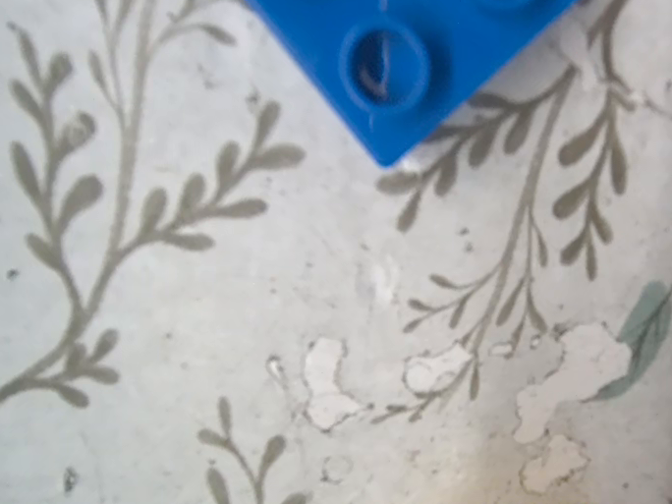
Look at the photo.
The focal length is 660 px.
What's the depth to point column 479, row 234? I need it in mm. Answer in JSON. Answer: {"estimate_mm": 100}
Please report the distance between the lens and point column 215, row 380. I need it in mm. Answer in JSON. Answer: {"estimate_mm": 112}
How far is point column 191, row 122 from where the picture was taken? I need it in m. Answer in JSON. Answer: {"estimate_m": 0.104}
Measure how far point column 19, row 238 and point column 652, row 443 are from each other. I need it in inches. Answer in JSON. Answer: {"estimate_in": 4.0}
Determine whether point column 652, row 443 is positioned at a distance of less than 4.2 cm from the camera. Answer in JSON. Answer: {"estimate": false}
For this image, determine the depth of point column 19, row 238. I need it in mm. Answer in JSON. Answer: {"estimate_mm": 112}
